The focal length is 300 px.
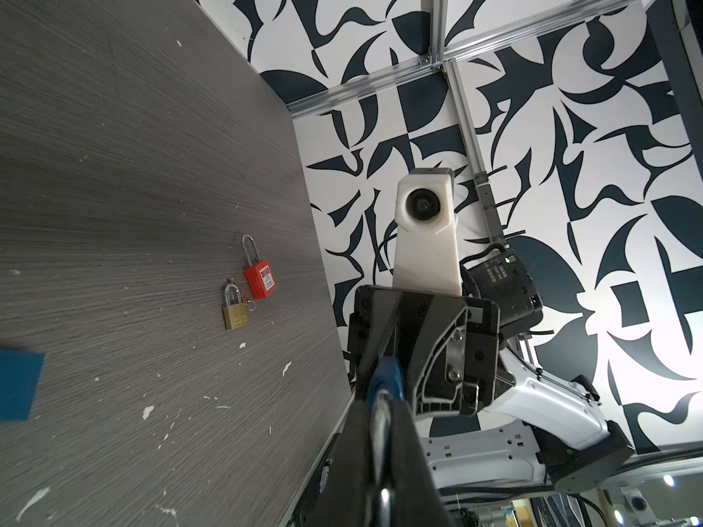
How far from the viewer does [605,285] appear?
26.30 inches

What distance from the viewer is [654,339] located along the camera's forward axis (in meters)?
0.643

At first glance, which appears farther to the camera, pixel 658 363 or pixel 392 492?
pixel 658 363

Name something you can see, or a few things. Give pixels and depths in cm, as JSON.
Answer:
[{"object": "brass padlock", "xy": [234, 315], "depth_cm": 38.2}, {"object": "silver shackle", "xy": [378, 420], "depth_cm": 8.2}, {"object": "red padlock", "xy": [260, 282], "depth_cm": 43.5}]

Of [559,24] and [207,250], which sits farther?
[559,24]

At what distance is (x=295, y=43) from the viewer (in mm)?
643

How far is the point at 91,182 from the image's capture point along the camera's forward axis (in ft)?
0.853

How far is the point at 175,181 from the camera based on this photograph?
0.347 meters

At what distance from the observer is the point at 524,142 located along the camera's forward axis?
0.713 m

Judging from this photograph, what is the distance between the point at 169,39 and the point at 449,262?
45.0 centimetres

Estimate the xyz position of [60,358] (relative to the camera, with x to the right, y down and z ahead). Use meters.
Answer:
(-0.194, 0.059, 0.217)

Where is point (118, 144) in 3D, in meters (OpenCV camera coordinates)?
(-0.217, -0.105, 0.291)

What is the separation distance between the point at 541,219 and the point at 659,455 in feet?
1.855

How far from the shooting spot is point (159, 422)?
0.892 ft

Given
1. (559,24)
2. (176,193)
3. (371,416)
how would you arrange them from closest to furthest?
(371,416) → (176,193) → (559,24)

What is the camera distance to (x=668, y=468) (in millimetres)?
617

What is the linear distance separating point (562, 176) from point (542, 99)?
0.194 metres

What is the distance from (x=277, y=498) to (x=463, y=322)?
37.1cm
